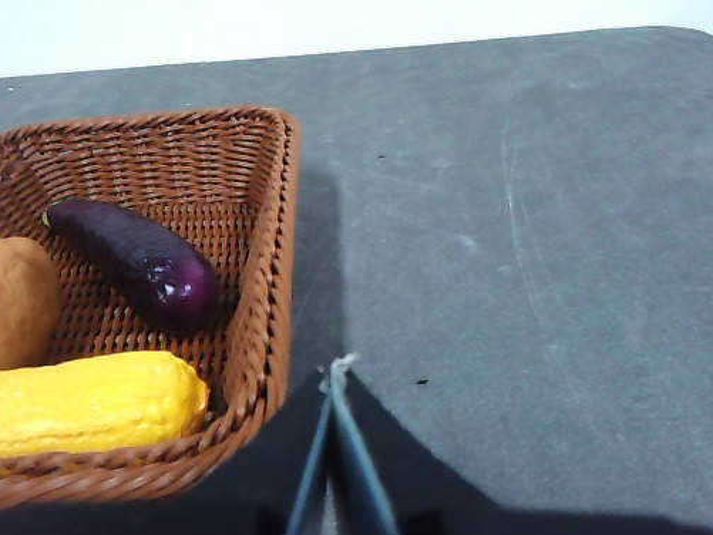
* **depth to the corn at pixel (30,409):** 21.5 cm
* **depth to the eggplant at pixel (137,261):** 29.9 cm
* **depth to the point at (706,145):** 47.0 cm
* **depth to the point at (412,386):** 29.1 cm
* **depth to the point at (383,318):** 33.1 cm
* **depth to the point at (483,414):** 27.6 cm
